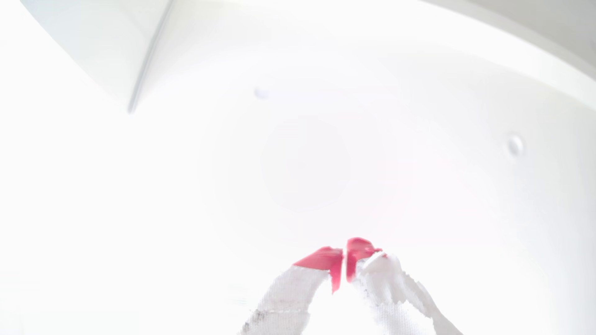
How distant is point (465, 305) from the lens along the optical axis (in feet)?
0.95

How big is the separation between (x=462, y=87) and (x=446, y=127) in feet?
0.14

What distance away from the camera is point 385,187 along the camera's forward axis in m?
0.29

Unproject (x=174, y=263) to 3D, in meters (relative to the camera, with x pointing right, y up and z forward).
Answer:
(-0.110, -0.070, 0.281)

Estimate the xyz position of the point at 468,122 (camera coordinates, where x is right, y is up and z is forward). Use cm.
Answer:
(13.1, 4.5, 29.8)

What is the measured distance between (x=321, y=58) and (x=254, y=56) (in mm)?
53

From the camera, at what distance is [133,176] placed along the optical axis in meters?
0.28

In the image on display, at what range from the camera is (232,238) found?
11.19 inches

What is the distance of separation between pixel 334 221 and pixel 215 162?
100 mm

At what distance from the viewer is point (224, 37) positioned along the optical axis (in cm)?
29.3

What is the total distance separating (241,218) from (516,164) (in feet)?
0.79

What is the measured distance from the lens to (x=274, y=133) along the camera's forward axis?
0.946ft

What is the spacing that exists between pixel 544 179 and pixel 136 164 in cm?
36.1

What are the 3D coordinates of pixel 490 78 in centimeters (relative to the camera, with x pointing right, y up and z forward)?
(16.1, 8.9, 30.3)

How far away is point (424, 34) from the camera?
30.3 centimetres

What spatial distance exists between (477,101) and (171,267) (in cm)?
29.2

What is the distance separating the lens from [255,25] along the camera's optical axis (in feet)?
0.97

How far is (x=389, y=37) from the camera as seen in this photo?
304 millimetres
